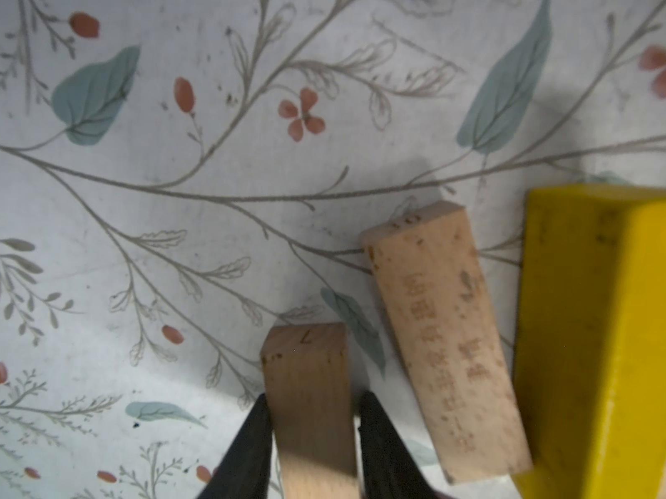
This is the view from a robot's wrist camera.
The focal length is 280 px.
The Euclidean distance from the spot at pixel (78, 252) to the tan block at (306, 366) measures 0.083 meters.
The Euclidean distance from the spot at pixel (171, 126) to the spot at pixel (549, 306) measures 0.109 meters.
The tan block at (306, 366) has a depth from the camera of 0.079 meters.
